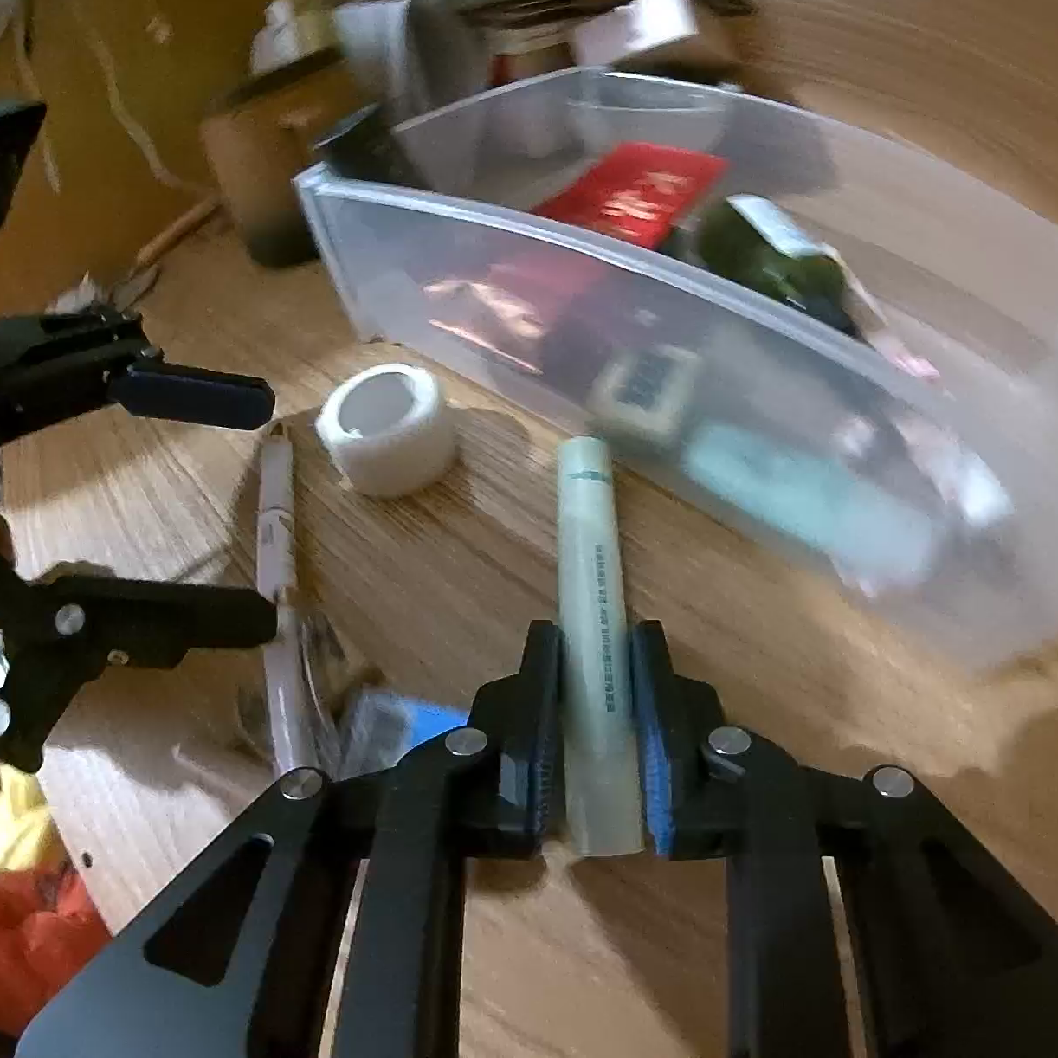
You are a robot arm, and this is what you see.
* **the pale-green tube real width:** 1.4 cm
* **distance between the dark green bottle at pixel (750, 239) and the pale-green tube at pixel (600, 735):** 15.6 cm
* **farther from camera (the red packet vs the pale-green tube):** the red packet
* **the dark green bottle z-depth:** 15.8 cm
